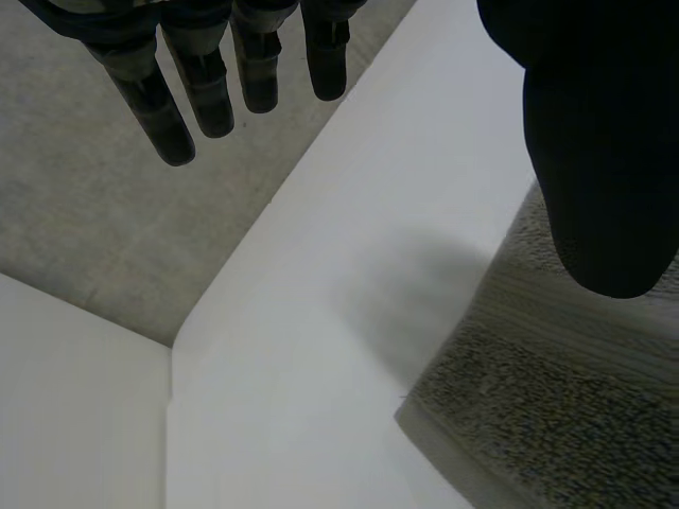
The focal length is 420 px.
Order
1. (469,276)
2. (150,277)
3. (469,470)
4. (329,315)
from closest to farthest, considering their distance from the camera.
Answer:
1. (469,470)
2. (469,276)
3. (329,315)
4. (150,277)

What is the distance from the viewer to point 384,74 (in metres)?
0.57

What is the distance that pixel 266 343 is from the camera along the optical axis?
1.337 ft

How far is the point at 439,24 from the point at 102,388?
59.6cm

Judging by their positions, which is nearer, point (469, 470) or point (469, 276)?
point (469, 470)

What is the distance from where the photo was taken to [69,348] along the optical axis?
1.669 ft

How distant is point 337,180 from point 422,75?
152 millimetres

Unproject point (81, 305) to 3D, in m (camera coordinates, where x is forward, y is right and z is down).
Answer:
(0.610, -0.383, 0.071)

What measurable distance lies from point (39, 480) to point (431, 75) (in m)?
0.53

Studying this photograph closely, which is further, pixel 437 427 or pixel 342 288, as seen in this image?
pixel 342 288

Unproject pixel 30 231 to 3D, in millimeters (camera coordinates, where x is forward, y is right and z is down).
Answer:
(558, -420, -36)

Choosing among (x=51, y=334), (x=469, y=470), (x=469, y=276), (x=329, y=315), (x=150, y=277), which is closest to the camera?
(x=469, y=470)

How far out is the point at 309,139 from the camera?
0.66m

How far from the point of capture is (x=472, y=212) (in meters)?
0.29

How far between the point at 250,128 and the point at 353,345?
0.43m

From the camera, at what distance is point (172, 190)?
606 millimetres

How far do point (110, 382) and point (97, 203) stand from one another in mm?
248

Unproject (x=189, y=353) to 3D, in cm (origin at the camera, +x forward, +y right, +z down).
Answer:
(57.1, -20.8, 13.2)

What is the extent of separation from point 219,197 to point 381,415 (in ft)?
1.56

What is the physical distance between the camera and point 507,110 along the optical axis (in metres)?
0.32

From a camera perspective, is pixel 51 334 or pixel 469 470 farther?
pixel 51 334

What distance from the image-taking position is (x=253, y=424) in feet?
1.14

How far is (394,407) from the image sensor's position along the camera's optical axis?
242 millimetres
